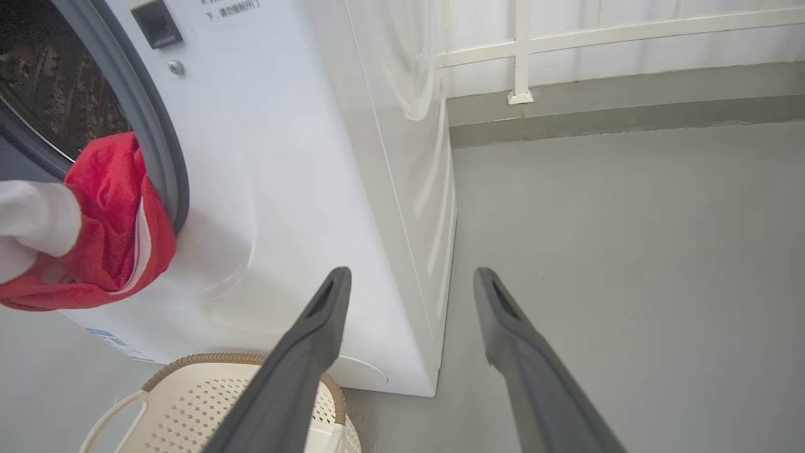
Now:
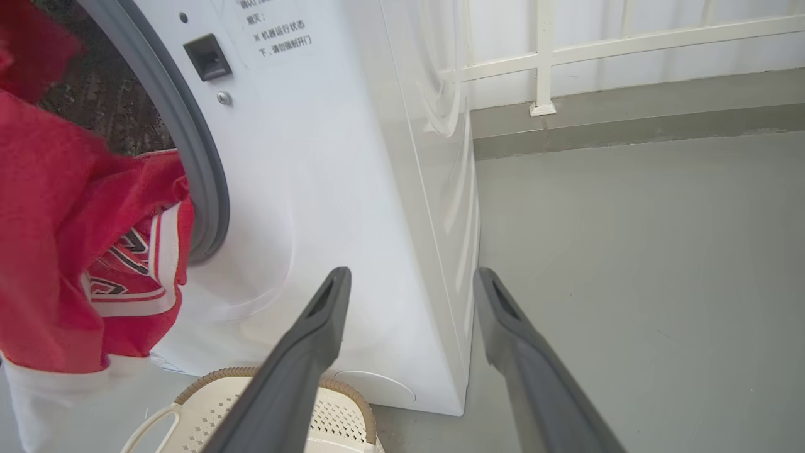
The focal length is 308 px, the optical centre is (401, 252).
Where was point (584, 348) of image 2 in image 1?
[553, 331]
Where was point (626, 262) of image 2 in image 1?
[595, 248]
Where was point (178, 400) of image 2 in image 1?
[145, 387]
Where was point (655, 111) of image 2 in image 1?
[628, 102]
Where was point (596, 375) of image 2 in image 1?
[563, 356]
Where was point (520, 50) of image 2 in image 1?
[499, 37]
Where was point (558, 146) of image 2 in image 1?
[534, 135]
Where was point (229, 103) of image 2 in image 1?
[181, 73]
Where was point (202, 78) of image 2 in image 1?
[152, 45]
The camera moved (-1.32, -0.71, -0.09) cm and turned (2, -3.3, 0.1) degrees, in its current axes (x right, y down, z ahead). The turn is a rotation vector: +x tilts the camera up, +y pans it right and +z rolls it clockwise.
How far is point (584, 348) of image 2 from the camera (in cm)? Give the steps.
In image 1: (553, 331)
Lens distortion: small
Corrected for the turn = (553, 331) rotated by (-2, 3.3, -0.1) degrees = (578, 345)
Parallax in x = 578 − 584 = -6 px, too small to triangulate
Depth by eye ≈ 47.7 cm
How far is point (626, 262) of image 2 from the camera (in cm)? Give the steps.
In image 1: (595, 248)
Lens distortion: small
Corrected for the turn = (595, 248) rotated by (-2, 3.3, -0.1) degrees = (621, 258)
Parallax in x = 621 − 626 = -5 px, too small to triangulate
Depth by eye ≈ 57.6 cm
